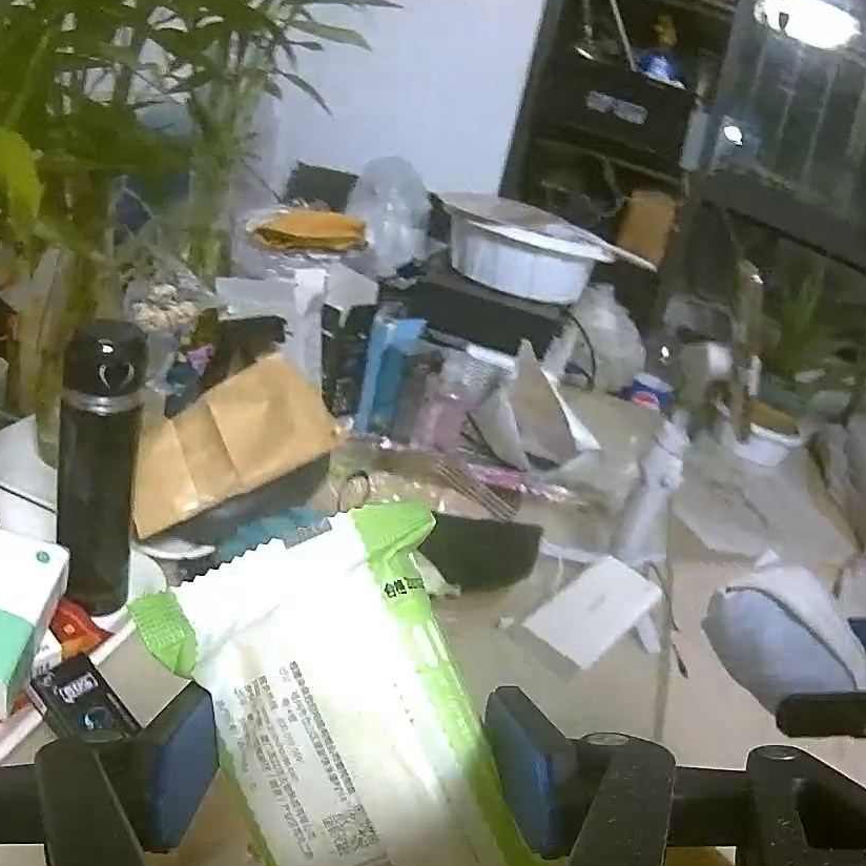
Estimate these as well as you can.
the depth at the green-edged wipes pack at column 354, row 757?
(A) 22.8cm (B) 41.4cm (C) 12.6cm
C
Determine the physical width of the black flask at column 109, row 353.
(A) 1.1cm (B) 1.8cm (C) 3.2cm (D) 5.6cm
D
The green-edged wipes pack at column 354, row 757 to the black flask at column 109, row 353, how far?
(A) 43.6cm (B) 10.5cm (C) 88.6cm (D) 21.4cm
A
